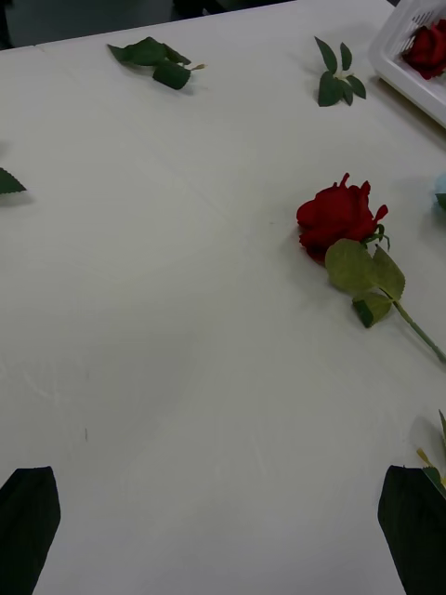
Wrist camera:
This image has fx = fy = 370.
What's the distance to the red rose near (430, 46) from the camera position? 643 millimetres
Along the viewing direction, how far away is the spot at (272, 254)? 349 millimetres
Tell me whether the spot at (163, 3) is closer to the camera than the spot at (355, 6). No
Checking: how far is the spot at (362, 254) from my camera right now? 334 millimetres
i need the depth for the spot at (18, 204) 288 millimetres
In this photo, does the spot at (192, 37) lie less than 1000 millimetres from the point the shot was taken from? Yes
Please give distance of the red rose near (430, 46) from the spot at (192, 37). 445 millimetres
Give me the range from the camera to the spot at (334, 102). 538 millimetres
